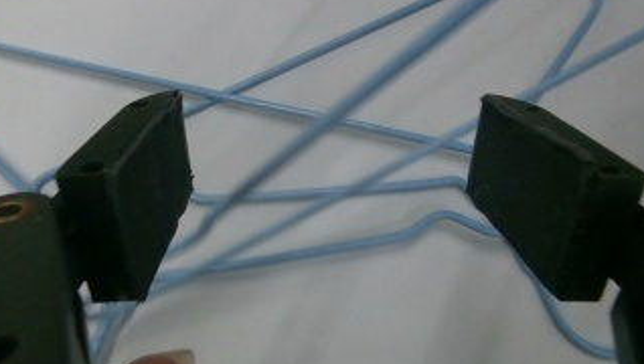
How much more distant than the surface at (489, 195) is the surface at (357, 278)?
~3.7 inches
In this photo, does the surface at (288, 156) lie less than 5.1 inches from the point the shot was taken from?
no
From where this photo was taken, how far away is the surface at (606, 7)?
~9.6 inches
